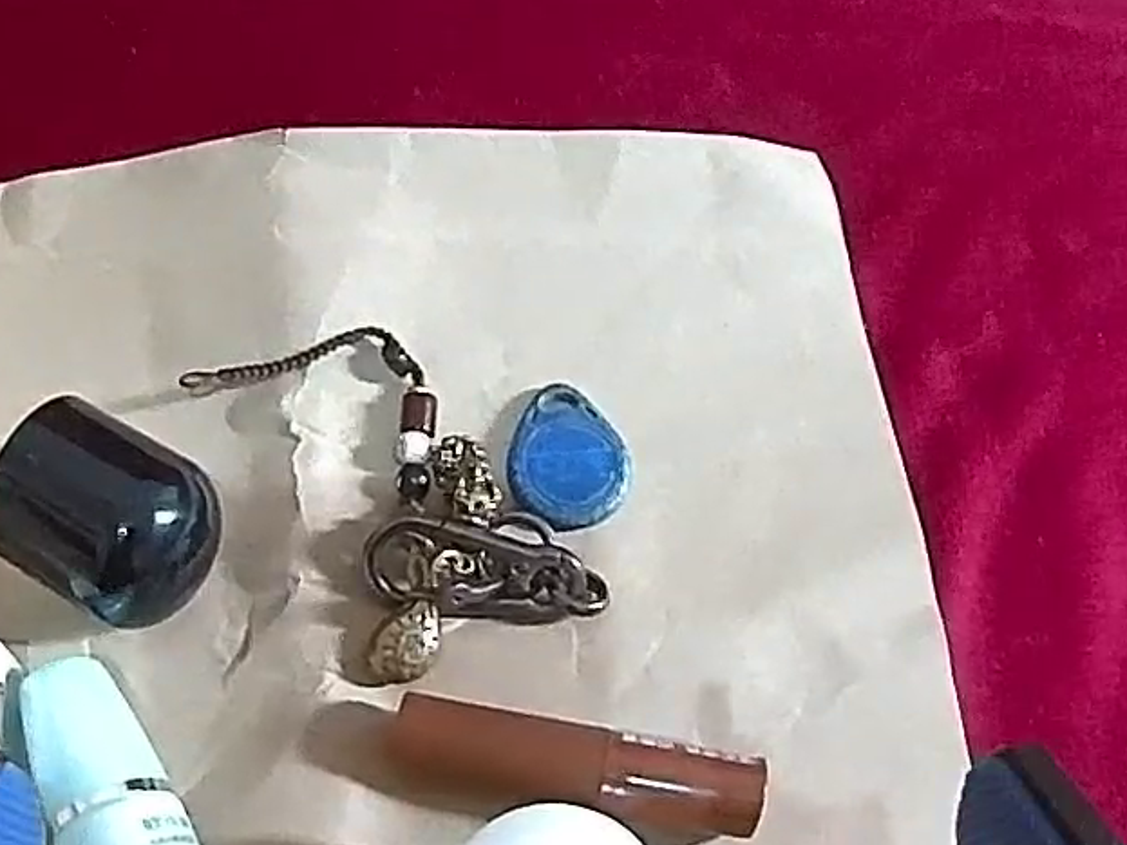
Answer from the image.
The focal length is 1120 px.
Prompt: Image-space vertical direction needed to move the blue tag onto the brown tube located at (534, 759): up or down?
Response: down

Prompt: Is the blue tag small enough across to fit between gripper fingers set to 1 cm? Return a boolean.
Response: False

